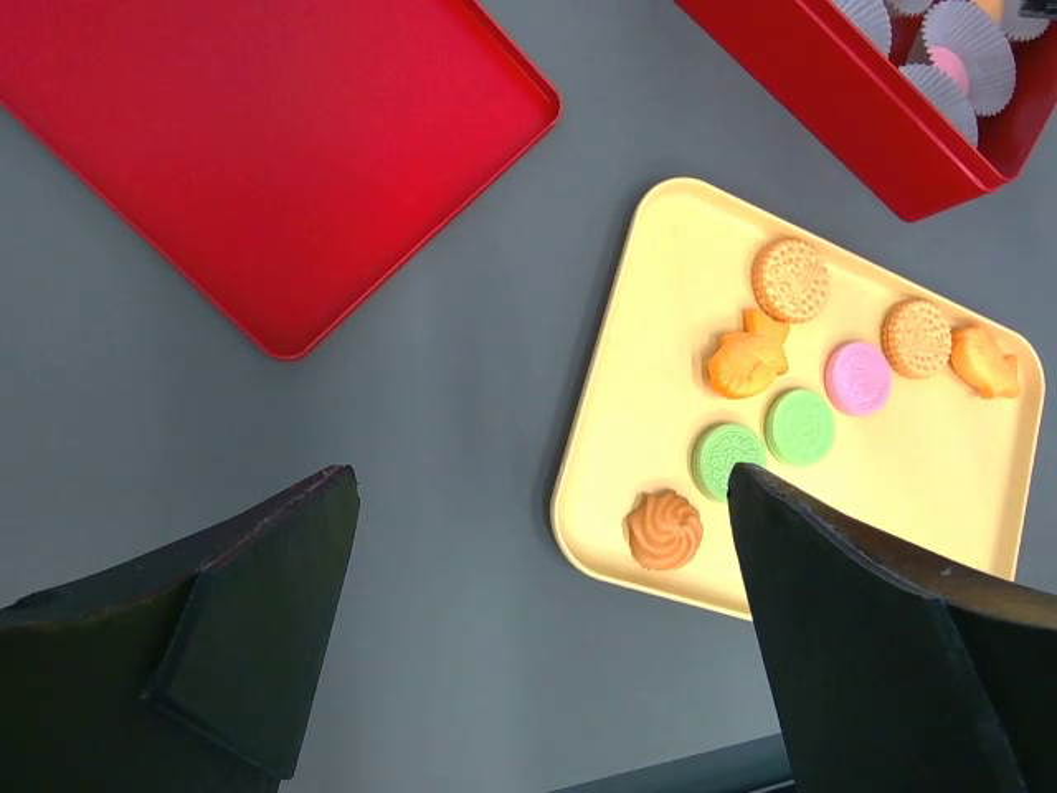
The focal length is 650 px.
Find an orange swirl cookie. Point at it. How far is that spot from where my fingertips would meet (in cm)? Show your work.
Where the fingertips would meet: at (541, 480), depth ≈ 14.9 cm
Orange swirl cookie: at (666, 532), depth ≈ 33.2 cm
Forward = object depth − fingertip depth = 33.2 − 14.9 = 18.3 cm
Right of the fingertips ≈ 6.6 cm
Down from the fingertips ≈ 5.0 cm
Total distance = √(forward² + right² + down²) = √(18.3² + 6.6² + 5.0²) = 20.1 cm
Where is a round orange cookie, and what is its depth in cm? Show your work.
Position in the image: (790, 276)
Edge pixels: (791, 238), (791, 321)
Size in pixels = 321 − 238 = 83 px
True size ≈ 4.8 cm
Distance from the camera = focal length × true size ÷ size in pixels = 650 × 4.8 ÷ 83 = 37.6 cm
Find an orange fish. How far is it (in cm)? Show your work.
Position in the image: (993, 372)
Edge pixels: (968, 383), (999, 349)
Size in pixels = √((999 − 968)² + (383 − 349)²) = 46 px
True size ≈ 2.9 cm
Distance from the camera = focal length × true size ÷ size in pixels = 650 × 2.9 ÷ 46 = 41.0 cm
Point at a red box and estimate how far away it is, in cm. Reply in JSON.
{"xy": [801, 48], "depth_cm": 34.7}
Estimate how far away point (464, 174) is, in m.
0.329
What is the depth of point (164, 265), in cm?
28.6
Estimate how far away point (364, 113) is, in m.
0.316
